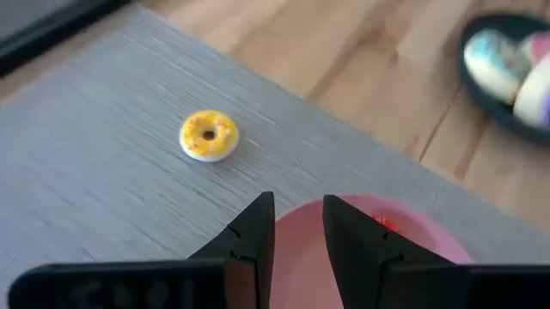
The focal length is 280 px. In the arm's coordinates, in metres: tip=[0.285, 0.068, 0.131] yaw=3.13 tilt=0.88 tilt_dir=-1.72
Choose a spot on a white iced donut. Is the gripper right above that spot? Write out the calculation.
White iced donut: pixel (497, 63)
Going straight down, the gripper lands at: (263, 263)
Gap right in the picture ≈ 0.249 m
Gap up in the picture ≈ 0.205 m
Picture right, in the arm's axes = (cos(yaw), sin(yaw)) = (cos(3.13), sin(3.13)) = (-1.000, 0.012)
Picture up, in the arm's axes = (-sin(yaw), cos(yaw)) = (-0.012, -1.000)
Move = gap right × picture right + gap up × picture up = 0.249 × (-1.000, 0.012) + 0.205 × (-0.012, -1.000) = (-0.251, -0.202) m
Goal = tip + move = (0.285, 0.068) + (-0.251, -0.202) = (0.034, -0.134) m
Length of the move = √((-0.251)² + (-0.202)²) = 0.322 m
Lined up (within 0.02 m)? 0.322 ≥ 0.02, so no
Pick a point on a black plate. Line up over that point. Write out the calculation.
Black plate: pixel (516, 26)
Going straight down, the gripper lands at: (263, 263)
Gap right in the picture ≈ 0.324 m
Gap up in the picture ≈ 0.295 m
Picture right, in the arm's axes = (cos(yaw), sin(yaw)) = (cos(3.13), sin(3.13)) = (-1.000, 0.012)
Picture up, in the arm's axes = (-sin(yaw), cos(yaw)) = (-0.012, -1.000)
Move = gap right × picture right + gap up × picture up = 0.324 × (-1.000, 0.012) + 0.295 × (-0.012, -1.000) = (-0.328, -0.291) m
Goal = tip + move = (0.285, 0.068) + (-0.328, -0.291) = (-0.043, -0.223) m
Length of the move = √((-0.328)² + (-0.291)²) = 0.438 m
Lined up before moving (within 0.02 m)? 0.438 ≥ 0.02, so no
